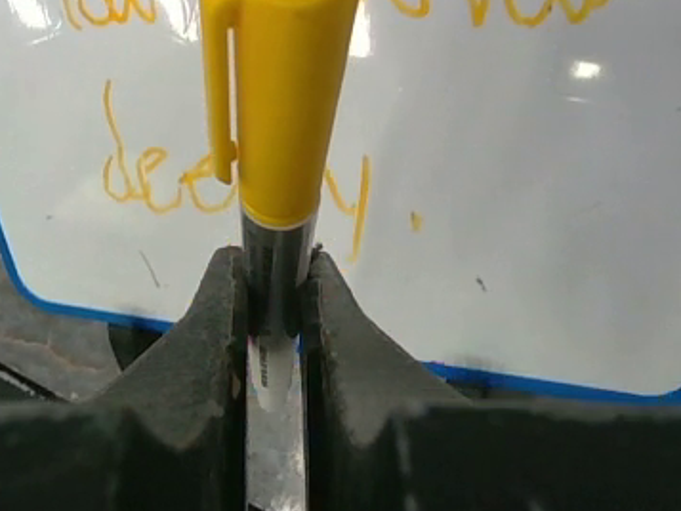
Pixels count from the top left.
How far are the spot at (323, 243) and the spot at (46, 239) from each other (cm)?
~13.9 centimetres
Quick one: depth of the spot at (323, 243) (cm)?
~27.6 centimetres
Estimate depth: the spot at (46, 239). Measure in cm.
~33.2 centimetres
Work out which of the spot at (670, 151) and the spot at (166, 92) is closer to the camera.
the spot at (670, 151)
